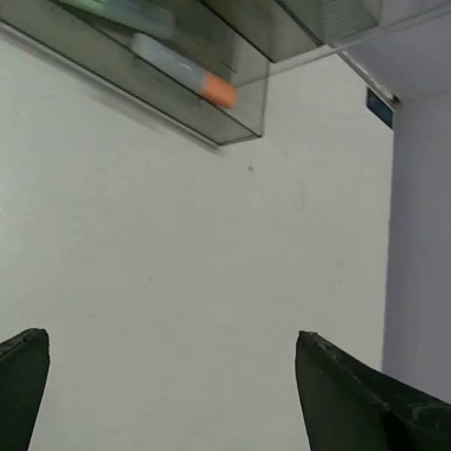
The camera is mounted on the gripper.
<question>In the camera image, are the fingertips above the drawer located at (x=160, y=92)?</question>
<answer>No.</answer>
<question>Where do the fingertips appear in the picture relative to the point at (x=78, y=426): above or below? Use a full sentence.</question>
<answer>In the picture, the fingertips are above the point at (x=78, y=426).</answer>
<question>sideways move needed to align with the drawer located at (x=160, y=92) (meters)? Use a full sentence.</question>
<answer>Taken left-right from the claw, the drawer located at (x=160, y=92) is located 0.02 meters to the left.</answer>
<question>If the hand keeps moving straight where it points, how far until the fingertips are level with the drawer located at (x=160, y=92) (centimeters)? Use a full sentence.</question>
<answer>Ignoring sideways offset, the drawer located at (x=160, y=92) is ahead of the fingertips along the gripper's axis by 32 centimeters.</answer>
